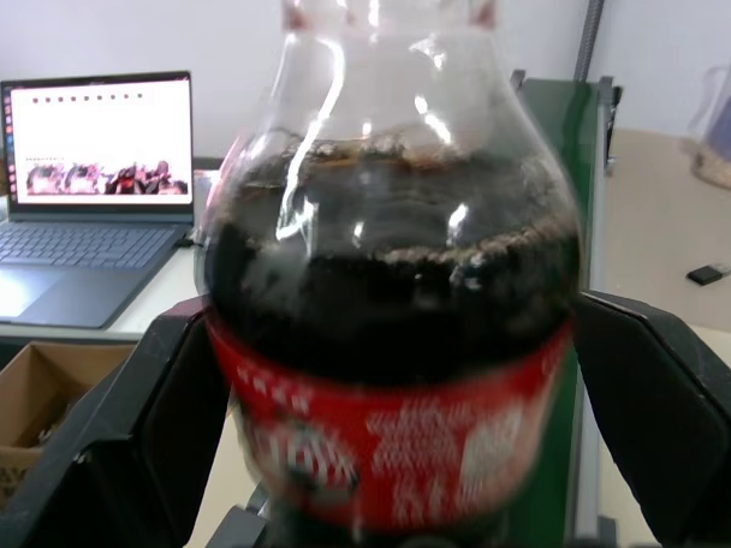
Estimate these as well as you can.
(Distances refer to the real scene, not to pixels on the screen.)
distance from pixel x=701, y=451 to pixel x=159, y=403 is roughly 7.2 centimetres
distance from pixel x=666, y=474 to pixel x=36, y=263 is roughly 82.6 centimetres
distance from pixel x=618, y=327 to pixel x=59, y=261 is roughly 79.0 centimetres
